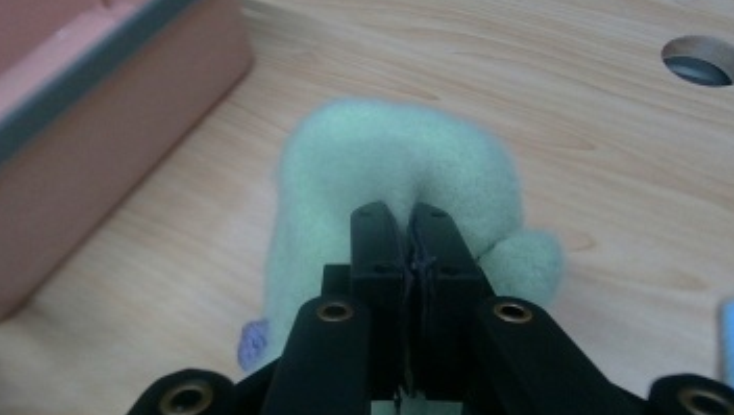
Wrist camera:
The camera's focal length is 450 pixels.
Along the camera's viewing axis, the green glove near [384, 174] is 95mm out.
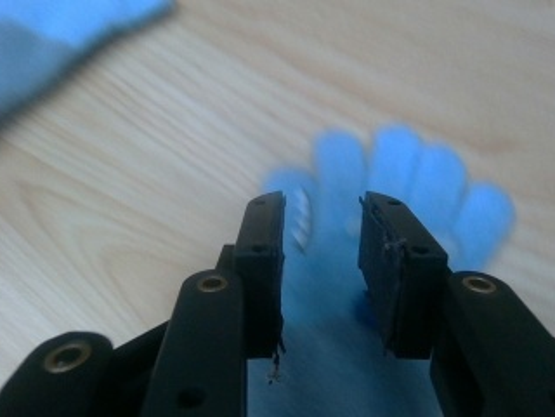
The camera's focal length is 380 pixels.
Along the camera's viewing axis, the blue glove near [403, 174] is 135mm out.
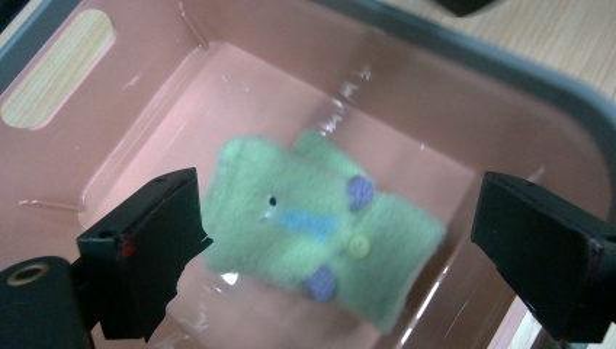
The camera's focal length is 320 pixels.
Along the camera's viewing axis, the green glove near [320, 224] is 149mm out.
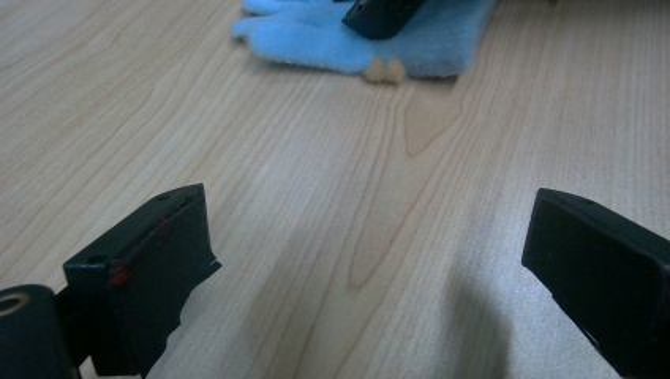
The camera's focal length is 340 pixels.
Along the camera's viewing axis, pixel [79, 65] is 183mm out.
